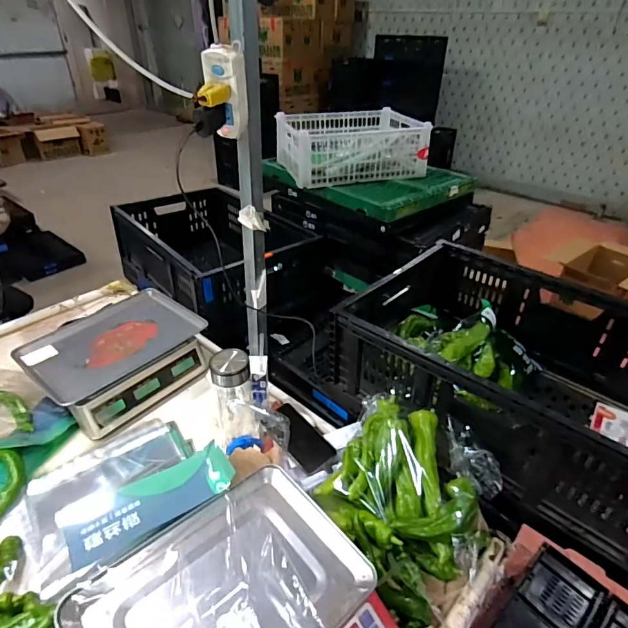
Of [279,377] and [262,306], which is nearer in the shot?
[262,306]

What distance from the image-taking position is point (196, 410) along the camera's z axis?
3.090 feet

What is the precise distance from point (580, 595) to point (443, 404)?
3.334 feet

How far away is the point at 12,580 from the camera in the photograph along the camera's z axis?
618 millimetres

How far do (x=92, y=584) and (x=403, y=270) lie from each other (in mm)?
719

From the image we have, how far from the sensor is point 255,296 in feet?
2.866

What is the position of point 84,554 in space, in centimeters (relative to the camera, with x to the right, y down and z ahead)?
(-30.3, 31.7, 56.9)

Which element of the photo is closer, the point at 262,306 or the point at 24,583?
the point at 24,583

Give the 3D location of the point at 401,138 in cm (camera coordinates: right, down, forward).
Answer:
(25.0, -50.3, 123.7)

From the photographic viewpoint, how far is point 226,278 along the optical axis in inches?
42.38

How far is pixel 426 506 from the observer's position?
63.3 centimetres

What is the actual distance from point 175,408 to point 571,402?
2.685 ft

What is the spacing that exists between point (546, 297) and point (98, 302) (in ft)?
3.734

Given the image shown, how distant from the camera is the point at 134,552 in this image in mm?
569

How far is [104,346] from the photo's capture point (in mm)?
906

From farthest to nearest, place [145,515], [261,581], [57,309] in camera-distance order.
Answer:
[57,309]
[145,515]
[261,581]

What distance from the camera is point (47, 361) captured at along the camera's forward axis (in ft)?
2.845

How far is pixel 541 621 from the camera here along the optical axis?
3.824 feet

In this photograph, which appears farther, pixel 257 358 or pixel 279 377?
pixel 279 377

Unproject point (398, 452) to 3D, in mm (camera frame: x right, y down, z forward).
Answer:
(126, 207, 644)

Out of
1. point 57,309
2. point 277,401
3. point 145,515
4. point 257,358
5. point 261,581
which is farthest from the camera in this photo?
point 57,309

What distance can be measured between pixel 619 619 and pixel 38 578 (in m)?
1.421

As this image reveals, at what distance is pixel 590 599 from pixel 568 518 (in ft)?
2.911
